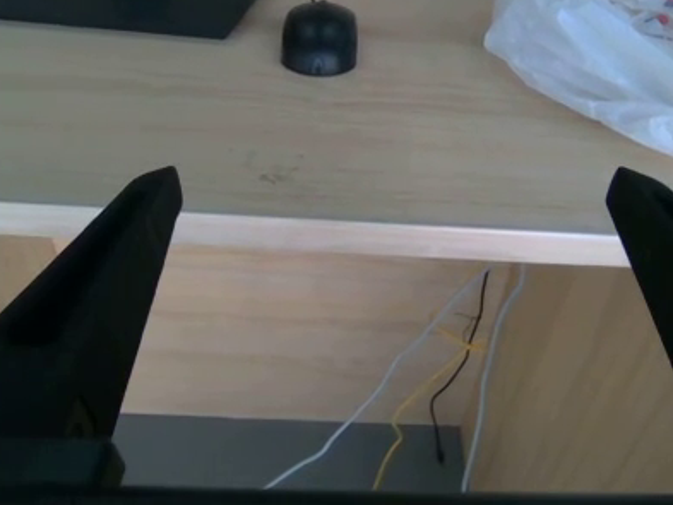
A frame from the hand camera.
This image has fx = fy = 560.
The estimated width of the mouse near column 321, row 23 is 4.6 cm.
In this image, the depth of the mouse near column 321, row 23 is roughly 34.5 cm.
